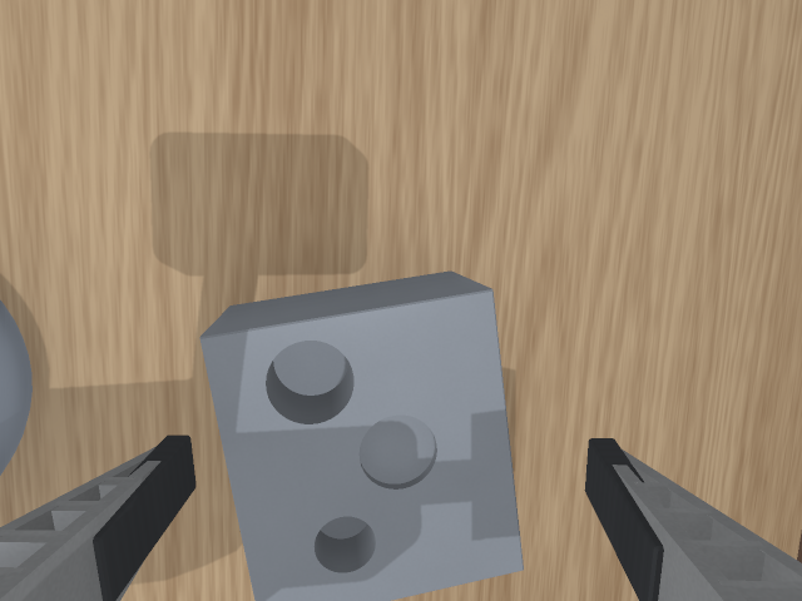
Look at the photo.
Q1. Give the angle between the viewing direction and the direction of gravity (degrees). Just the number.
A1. 12

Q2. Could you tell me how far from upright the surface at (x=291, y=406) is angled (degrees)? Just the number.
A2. 0

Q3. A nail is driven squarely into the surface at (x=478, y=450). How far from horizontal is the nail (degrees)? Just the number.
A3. 90

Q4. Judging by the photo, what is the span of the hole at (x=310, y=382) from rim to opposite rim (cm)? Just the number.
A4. 2

